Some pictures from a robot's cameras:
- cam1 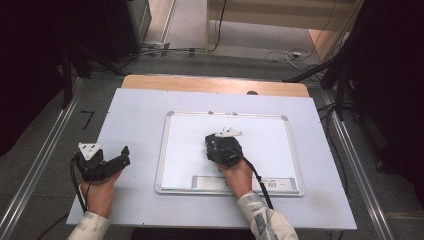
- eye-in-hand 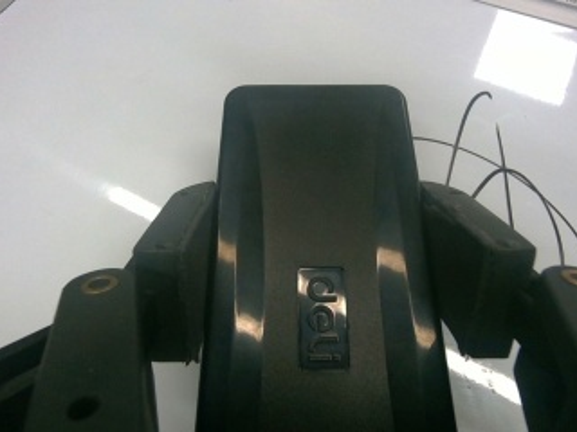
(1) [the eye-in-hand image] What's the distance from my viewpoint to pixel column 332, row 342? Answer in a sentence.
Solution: From where the picture was taken, pixel column 332, row 342 is about 71 millimetres away.
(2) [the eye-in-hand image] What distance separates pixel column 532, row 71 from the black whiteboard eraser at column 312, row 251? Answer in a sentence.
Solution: The black whiteboard eraser at column 312, row 251 lies at a distance from pixel column 532, row 71 of about 130 millimetres.
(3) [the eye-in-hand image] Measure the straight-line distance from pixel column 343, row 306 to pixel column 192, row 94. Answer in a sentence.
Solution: The real-world distance between pixel column 343, row 306 and pixel column 192, row 94 is approximately 109 millimetres.
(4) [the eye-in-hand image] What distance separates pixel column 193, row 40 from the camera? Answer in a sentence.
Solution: As far as I can tell, pixel column 193, row 40 is 161 millimetres from the camera.
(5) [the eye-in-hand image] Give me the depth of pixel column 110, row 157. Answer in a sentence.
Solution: The distance between the lens and pixel column 110, row 157 is 137 millimetres.
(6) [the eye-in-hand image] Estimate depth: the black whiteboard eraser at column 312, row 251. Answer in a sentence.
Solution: Relative to the camera, the black whiteboard eraser at column 312, row 251 sits at a depth of 78 millimetres.
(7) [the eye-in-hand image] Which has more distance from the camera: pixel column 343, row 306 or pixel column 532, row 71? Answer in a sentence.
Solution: Checking pixel column 532, row 71 against pixel column 343, row 306, the farther from the camera turns out to be pixel column 532, row 71.
